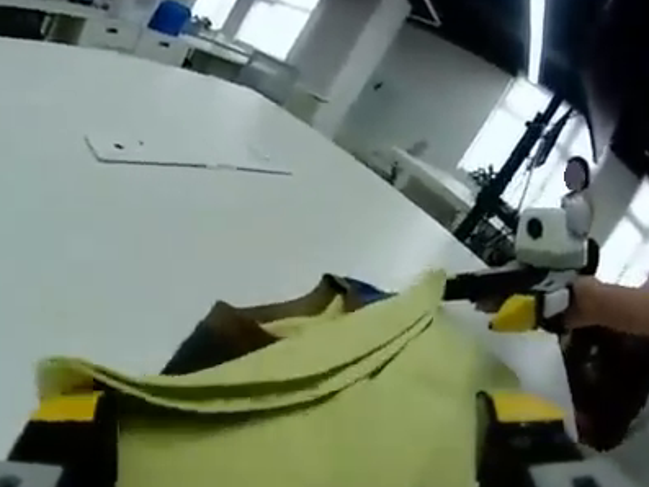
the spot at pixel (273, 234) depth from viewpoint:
32.2 cm
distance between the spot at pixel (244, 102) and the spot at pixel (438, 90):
454.8 cm
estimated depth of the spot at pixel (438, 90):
451.9 cm
